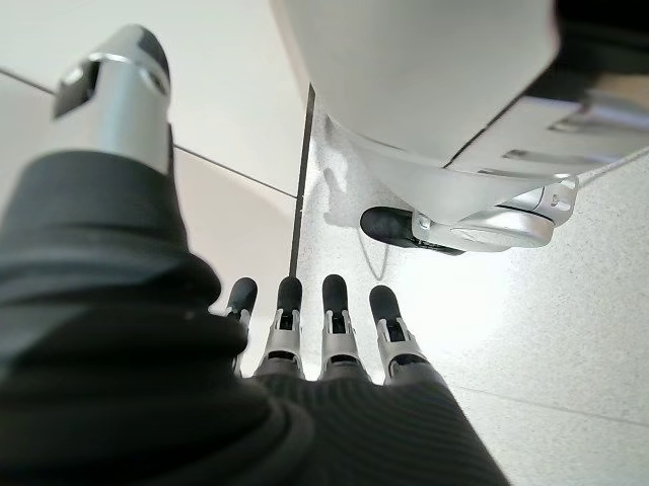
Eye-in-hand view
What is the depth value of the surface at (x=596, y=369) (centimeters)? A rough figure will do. Roughly 52 cm.
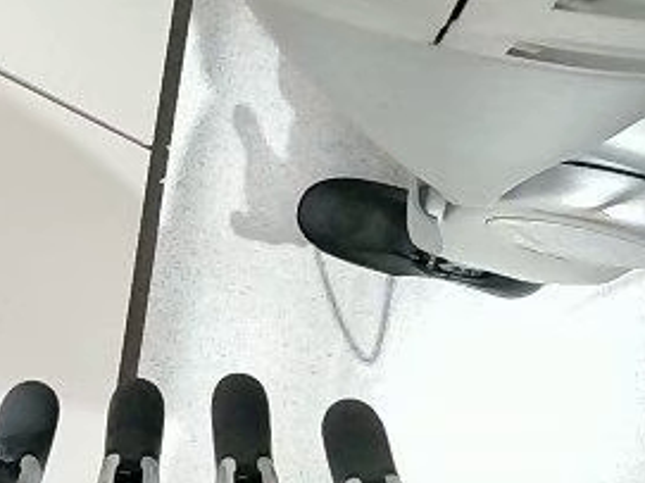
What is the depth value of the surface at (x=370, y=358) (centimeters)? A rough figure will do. Roughly 63 cm.
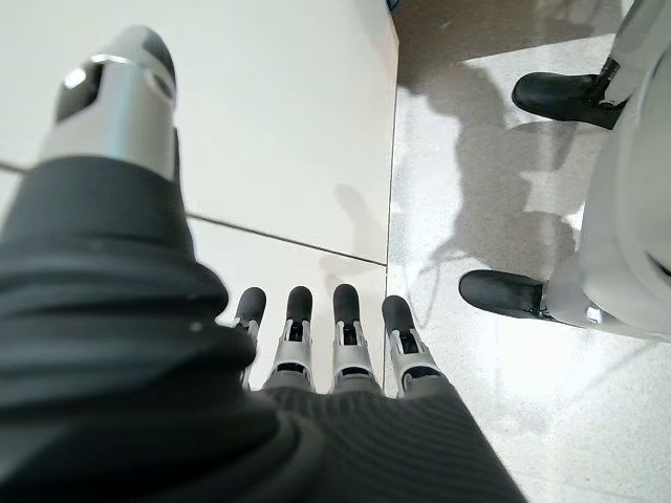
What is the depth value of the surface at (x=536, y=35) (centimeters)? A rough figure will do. Roughly 58 cm.
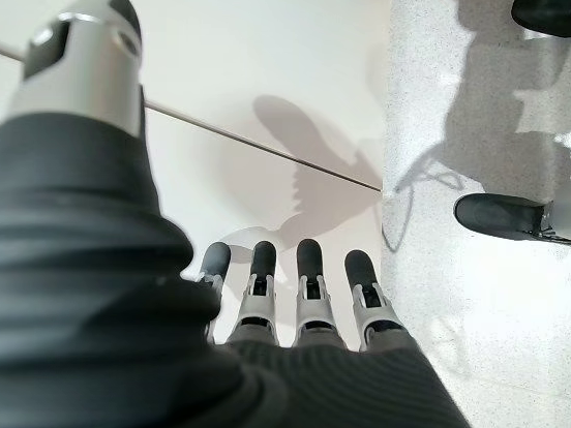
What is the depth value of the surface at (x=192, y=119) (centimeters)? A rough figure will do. Roughly 15 cm.
